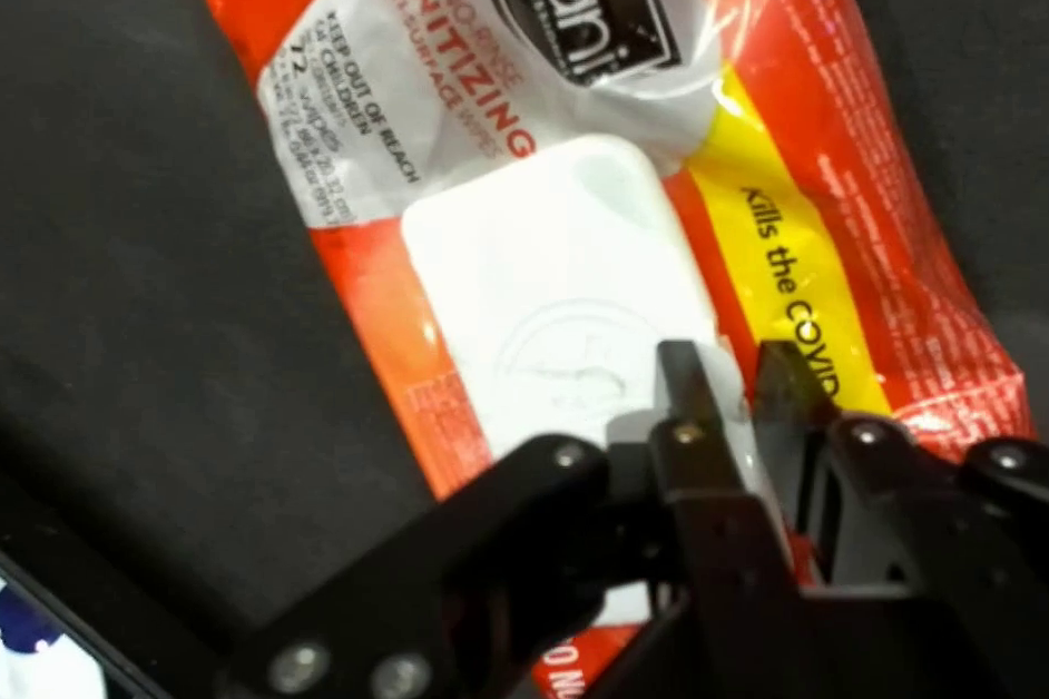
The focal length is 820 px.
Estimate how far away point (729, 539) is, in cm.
9.4
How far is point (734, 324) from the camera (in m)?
0.184
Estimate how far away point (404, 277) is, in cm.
20.1
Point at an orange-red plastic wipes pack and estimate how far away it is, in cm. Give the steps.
Location: (571, 95)
Opposite edges: (341, 297), (877, 65)
Apparent size = √((877 − 341)² + (297 − 65)²) = 584 px
Real size ≈ 13.8 cm
Distance = focal length × real size ÷ apparent size = 820 × 13.8 ÷ 584 = 19.4 cm
